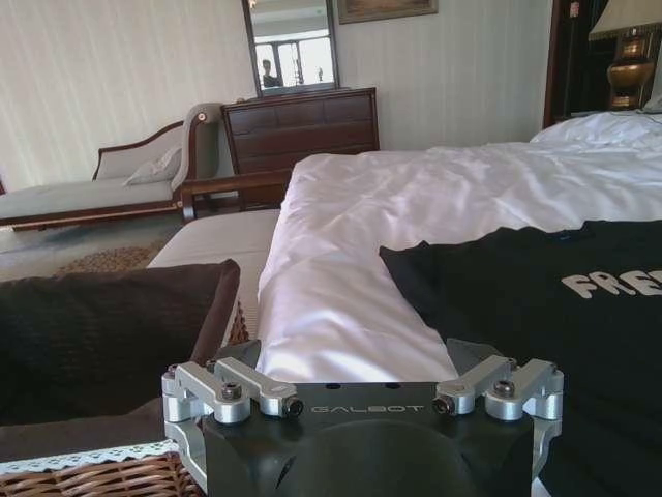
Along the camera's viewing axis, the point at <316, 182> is 1.16 m out.
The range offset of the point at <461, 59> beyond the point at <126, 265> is 0.87 m.
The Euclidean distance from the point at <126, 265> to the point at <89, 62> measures 1.87 m.
